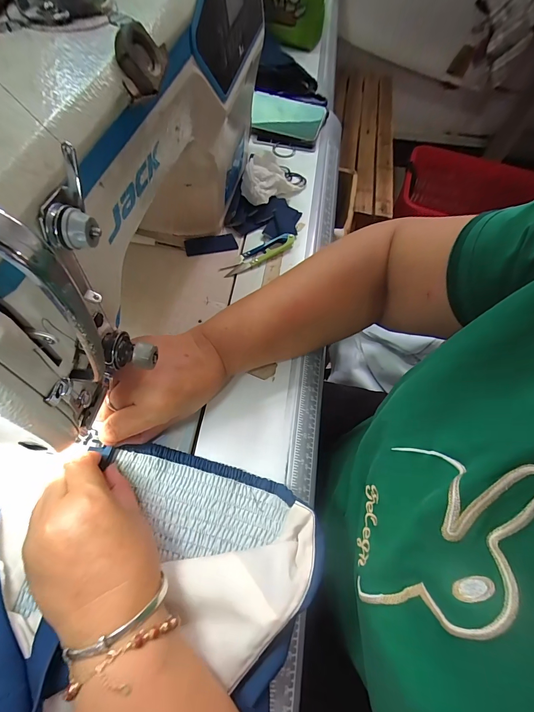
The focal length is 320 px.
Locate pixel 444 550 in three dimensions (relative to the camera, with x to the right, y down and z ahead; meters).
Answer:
(0.102, 0.115, 0.190)

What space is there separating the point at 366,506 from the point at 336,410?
24.2 centimetres

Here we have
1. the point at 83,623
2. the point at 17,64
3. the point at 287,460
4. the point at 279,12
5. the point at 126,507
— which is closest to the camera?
the point at 17,64

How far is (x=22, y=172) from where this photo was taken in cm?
11.7

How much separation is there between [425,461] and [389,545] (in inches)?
2.38

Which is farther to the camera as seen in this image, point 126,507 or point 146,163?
point 126,507

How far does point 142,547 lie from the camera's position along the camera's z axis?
199mm

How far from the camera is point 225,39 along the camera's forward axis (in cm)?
27.9

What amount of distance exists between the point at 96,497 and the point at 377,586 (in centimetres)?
19.0

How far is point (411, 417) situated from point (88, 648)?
24.7 centimetres

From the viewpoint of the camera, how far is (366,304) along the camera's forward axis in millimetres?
332

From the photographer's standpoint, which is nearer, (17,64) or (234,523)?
(17,64)

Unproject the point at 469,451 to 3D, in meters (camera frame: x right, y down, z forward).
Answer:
(0.120, 0.059, 0.200)

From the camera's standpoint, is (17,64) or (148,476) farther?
(148,476)

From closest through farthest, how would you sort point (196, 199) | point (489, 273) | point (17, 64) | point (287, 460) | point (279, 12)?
point (17, 64) < point (489, 273) < point (287, 460) < point (196, 199) < point (279, 12)

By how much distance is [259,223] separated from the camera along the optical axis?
440mm

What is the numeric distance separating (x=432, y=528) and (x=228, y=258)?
1.131 feet

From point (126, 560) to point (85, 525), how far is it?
0.109ft

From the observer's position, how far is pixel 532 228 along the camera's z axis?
22.6 centimetres

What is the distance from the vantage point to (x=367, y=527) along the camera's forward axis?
0.241 meters

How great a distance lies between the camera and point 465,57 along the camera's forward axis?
4.452 feet

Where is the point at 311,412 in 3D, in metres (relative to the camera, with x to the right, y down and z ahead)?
(0.043, 0.060, 0.329)

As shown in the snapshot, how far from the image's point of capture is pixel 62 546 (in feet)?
0.568
